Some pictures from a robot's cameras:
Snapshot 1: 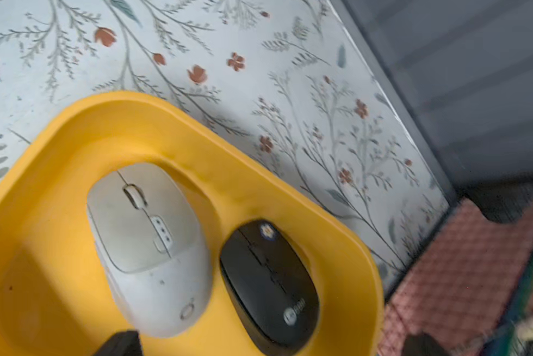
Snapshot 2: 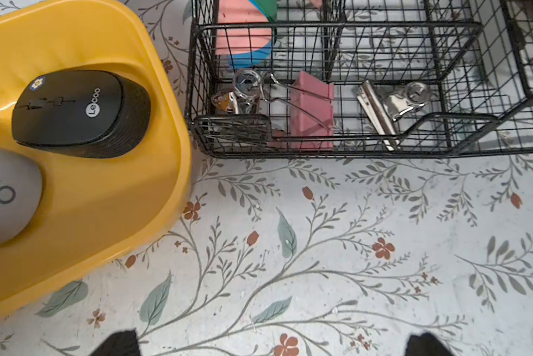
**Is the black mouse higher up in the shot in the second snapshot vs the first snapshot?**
Yes.

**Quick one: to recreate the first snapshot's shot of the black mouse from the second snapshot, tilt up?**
Yes.

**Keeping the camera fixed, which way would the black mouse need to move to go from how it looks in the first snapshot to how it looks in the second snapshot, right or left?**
Left.

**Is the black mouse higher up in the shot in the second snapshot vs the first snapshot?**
Yes.

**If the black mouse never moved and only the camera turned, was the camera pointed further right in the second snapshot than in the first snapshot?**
Yes.

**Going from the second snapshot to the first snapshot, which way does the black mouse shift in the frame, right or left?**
Right.

